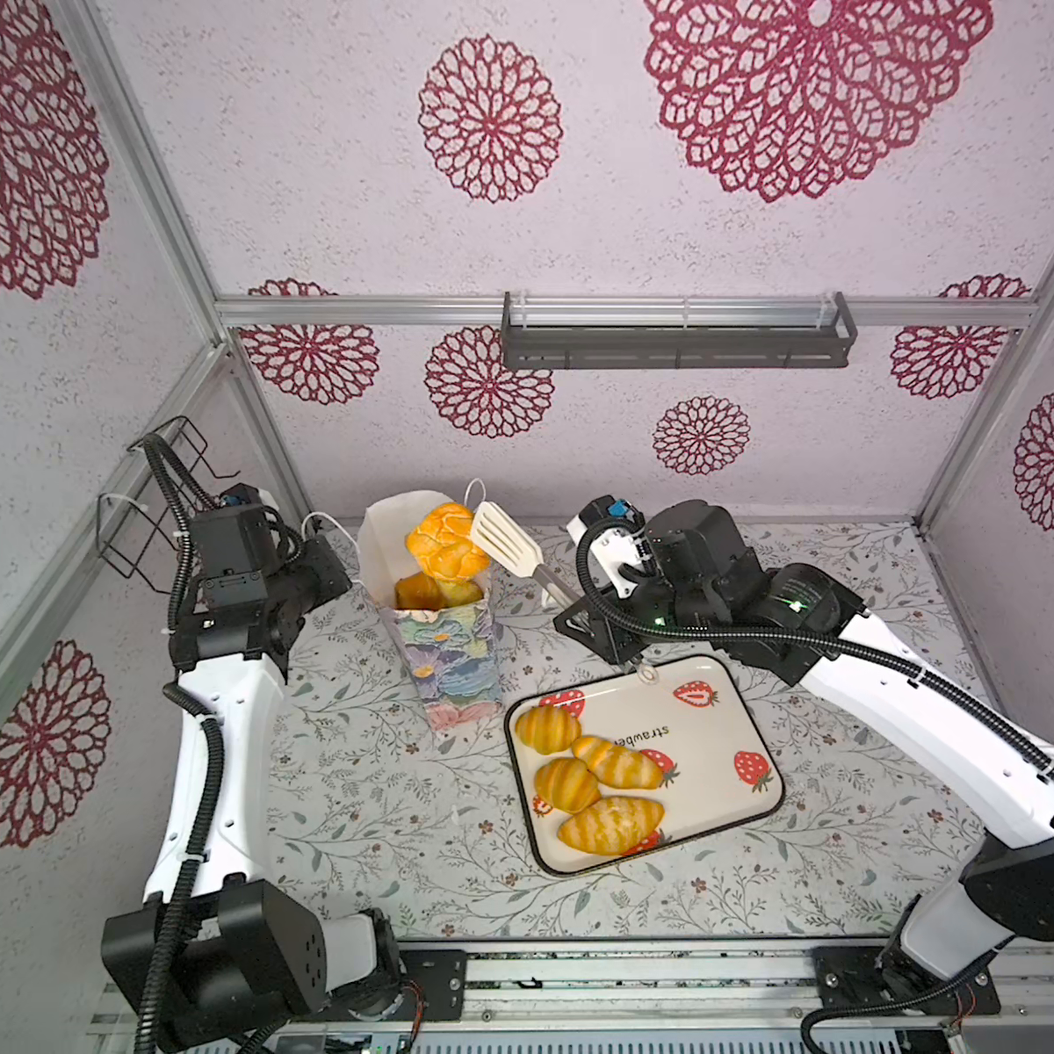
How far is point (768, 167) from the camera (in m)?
0.82
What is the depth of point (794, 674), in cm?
49.3
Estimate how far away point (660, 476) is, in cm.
121.9
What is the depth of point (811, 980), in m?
0.77
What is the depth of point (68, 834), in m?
0.71
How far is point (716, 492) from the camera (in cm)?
125.2
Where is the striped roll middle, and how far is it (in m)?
(629, 768), 0.897 m
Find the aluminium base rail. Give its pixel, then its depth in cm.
(751, 998), 75.7 cm
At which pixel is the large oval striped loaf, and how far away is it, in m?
(611, 825), 0.832 m
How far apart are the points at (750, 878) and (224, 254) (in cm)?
109.2
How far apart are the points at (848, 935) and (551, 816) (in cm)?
39.7
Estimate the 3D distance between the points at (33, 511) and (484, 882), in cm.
64.6
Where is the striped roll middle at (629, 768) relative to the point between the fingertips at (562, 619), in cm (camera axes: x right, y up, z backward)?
8.2, -21.5, -21.5
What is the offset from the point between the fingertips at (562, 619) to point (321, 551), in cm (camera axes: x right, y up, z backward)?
-25.2, 7.2, -0.2
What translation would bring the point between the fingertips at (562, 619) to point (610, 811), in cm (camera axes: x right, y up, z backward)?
5.5, -25.5, -15.9
